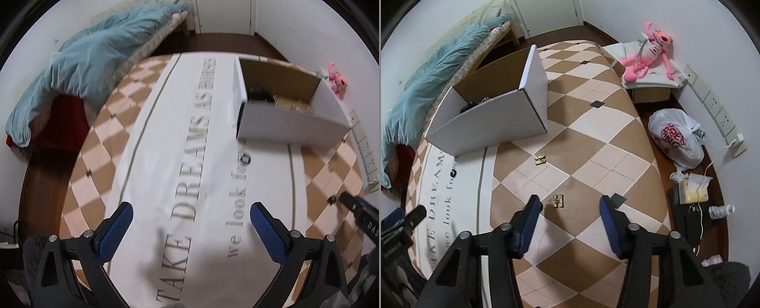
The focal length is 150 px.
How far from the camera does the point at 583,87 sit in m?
0.20

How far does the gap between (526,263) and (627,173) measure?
0.14 metres

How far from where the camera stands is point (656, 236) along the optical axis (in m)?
0.06

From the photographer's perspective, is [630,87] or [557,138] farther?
[630,87]

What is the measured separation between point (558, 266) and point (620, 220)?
8.0cm

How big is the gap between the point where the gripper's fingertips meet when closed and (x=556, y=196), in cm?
1.6

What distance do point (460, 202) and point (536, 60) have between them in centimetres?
22.1

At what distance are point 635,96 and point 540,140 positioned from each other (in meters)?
0.60

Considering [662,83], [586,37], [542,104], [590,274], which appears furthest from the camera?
[586,37]

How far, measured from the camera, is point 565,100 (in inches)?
7.46

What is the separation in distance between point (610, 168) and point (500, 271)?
0.12 meters

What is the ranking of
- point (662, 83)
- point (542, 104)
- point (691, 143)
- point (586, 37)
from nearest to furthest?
point (542, 104), point (691, 143), point (662, 83), point (586, 37)

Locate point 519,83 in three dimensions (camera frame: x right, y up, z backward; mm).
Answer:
(-87, 134, -217)

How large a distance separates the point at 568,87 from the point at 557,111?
0.169 ft

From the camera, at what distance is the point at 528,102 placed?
12.4 cm

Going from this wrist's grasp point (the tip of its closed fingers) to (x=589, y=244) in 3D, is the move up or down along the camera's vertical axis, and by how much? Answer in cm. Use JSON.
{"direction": "down", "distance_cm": 3.8}

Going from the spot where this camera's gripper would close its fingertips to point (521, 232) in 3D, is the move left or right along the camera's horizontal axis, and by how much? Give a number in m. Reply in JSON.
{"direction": "left", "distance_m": 0.027}

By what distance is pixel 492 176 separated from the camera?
163 mm

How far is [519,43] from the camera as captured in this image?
1.58 meters

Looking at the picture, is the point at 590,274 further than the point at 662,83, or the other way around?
the point at 662,83

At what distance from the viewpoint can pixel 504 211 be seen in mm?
143

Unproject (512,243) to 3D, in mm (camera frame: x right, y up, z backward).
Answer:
(-30, -43, -64)

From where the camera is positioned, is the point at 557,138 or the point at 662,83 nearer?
the point at 557,138

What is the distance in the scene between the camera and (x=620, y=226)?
7.5 cm

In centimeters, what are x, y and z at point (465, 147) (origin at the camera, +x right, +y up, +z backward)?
(-15.2, 2.1, -17.5)

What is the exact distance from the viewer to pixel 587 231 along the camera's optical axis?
12.0cm

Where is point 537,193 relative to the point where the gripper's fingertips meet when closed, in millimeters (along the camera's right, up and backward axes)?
(-33, 4, -15)
